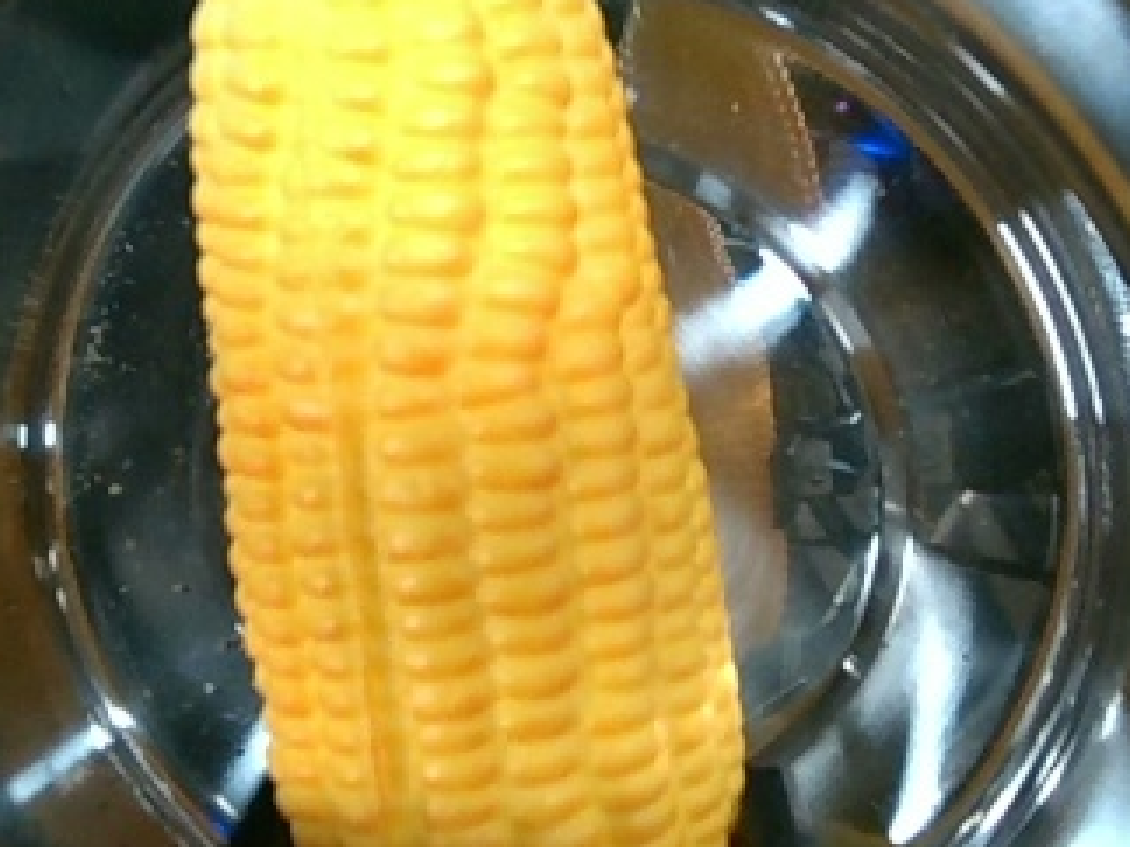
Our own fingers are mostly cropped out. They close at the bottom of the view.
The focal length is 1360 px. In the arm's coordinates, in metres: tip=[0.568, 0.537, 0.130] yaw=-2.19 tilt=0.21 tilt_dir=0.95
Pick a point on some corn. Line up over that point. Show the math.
Corn: pixel (477, 565)
Spot straight below the gripper: (531, 827)
Gap right in the image ≈ 0.004 m
Gap up in the image ≈ 0.041 m
Image right, in the arm's axes = (cos(yaw), sin(yaw)) = (cos(-2.19), sin(-2.19)) = (-0.580, -0.814)
Image up, in the arm's axes = (-sin(yaw), cos(yaw)) = (0.814, -0.580)
Move = gap right × image right + gap up × image up = 0.004 × (-0.580, -0.814) + 0.041 × (0.814, -0.580) = (0.031, -0.027) m
Target = tip + move = (0.568, 0.537) + (0.031, -0.027) = (0.599, 0.510) m
Length of the move = √(0.031² + (-0.027)²) = 0.041 m
Already lined up (within 0.02 m)? 0.041 ≥ 0.02, so no
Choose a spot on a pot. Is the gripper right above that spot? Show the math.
Pot: pixel (1121, 705)
Spot straight below the gripper: (531, 827)
Gap right in the image ≈ 0.075 m
Gap up in the image ≈ 0.004 m
Image right, in the arm's axes = (cos(yaw), sin(yaw)) = (cos(-2.19), sin(-2.19)) = (-0.580, -0.814)
Image up, in the arm's axes = (-sin(yaw), cos(yaw)) = (0.814, -0.580)
Move = gap right × image right + gap up × image up = 0.075 × (-0.580, -0.814) + 0.004 × (0.814, -0.580) = (-0.040, -0.063) m
Target = tip + move = (0.568, 0.537) + (-0.040, -0.063) = (0.528, 0.474) m
Length of the move = √((-0.040)² + (-0.063)²) = 0.075 m
Lined up (within 0.02 m)? 0.075 ≥ 0.02, so no
